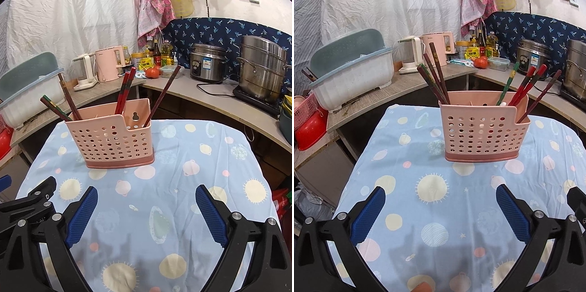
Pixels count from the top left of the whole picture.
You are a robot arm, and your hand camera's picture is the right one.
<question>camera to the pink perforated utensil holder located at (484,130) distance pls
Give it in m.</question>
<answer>0.251 m</answer>
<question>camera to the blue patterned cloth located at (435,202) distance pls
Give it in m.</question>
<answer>0.255 m</answer>
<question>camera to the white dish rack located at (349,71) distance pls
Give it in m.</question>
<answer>0.405 m</answer>
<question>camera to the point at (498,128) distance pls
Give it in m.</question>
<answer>0.246 m</answer>
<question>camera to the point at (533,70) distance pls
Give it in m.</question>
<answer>0.155 m</answer>
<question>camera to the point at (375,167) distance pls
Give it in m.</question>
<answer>0.319 m</answer>
